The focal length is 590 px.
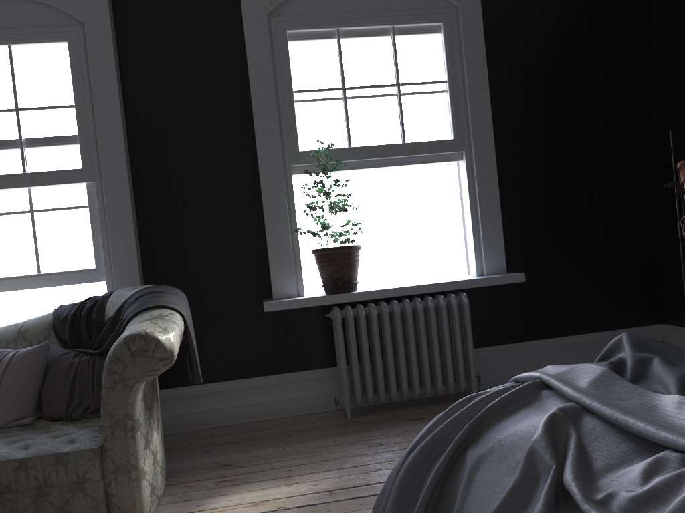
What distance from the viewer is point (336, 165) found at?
4450 millimetres

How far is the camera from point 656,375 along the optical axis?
182 centimetres

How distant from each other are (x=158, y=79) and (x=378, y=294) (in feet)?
7.51

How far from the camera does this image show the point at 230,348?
4509 mm

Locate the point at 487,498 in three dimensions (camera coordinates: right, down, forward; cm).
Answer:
(41, 64, 166)

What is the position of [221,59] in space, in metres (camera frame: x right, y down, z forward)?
(-0.91, -1.57, 4.47)

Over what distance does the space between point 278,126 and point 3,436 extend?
2667mm

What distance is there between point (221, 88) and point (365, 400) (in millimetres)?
2572

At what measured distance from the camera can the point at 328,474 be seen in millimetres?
3277

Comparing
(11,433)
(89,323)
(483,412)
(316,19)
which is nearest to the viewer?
(483,412)

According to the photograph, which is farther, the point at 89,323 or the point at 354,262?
the point at 354,262

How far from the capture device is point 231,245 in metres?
4.50

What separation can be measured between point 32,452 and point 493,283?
320cm

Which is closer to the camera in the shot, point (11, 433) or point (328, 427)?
point (11, 433)

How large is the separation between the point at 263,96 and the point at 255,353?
193 centimetres

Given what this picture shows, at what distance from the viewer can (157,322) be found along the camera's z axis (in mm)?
2961

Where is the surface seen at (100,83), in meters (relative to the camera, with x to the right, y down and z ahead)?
(-1.72, -1.31, 4.21)

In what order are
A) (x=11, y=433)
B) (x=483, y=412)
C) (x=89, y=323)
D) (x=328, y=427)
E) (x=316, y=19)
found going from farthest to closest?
1. (x=316, y=19)
2. (x=328, y=427)
3. (x=89, y=323)
4. (x=11, y=433)
5. (x=483, y=412)

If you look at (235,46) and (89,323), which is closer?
(89,323)

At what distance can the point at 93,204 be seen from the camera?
4.30 meters

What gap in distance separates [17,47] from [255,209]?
2001mm

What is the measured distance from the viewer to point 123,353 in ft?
9.09

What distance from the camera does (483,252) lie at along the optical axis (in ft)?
15.2
